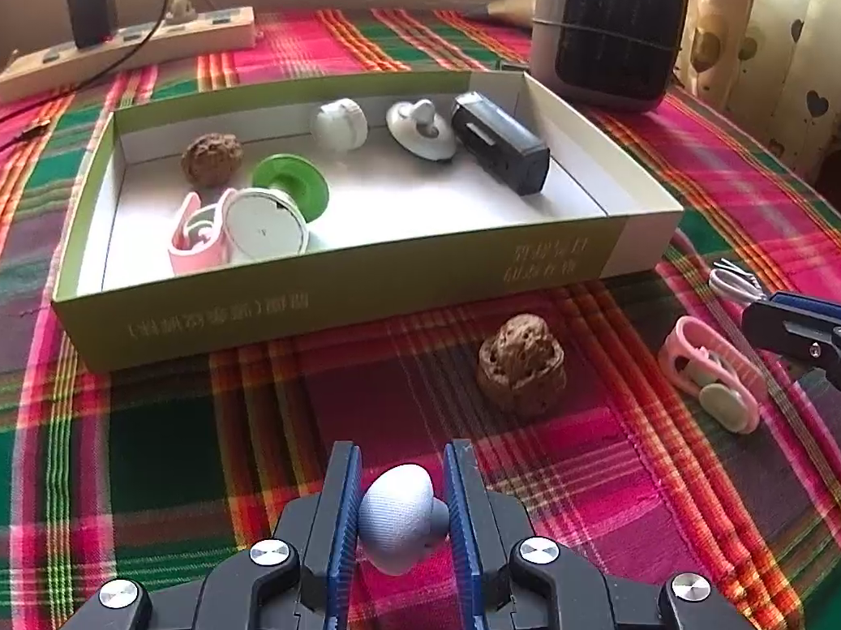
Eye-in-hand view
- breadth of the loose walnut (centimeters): 2.7
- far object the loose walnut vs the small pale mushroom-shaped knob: loose walnut
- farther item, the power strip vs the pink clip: power strip
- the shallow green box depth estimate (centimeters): 15.7
